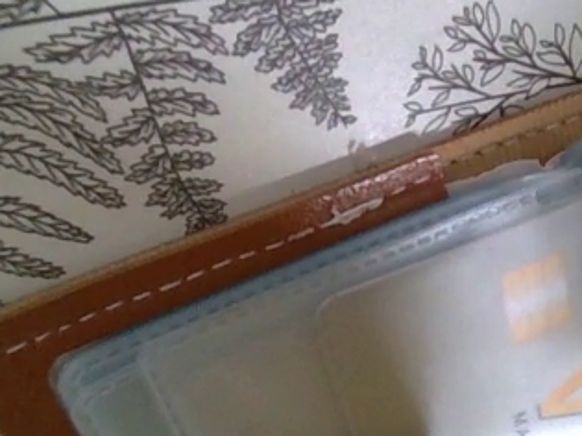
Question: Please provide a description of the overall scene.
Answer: A brown item resembling a leather wallet, with light stitching along its edge, lies on a pale surface decorated with dark line drawings of leafy branches. A translucent plastic sleeve is set within it, and a pale card-like item with orange markings is visible at the right.

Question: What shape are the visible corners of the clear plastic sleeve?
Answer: The visible corners of the clear plastic sleeve are rounded.

Question: What depth would a depth sensor at the camera report for pixel (x=510, y=226)?
Answer: about 8.2 cm

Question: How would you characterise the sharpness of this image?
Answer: Somewhat soft and slightly blurred.

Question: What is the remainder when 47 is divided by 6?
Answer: The remainder is 5.

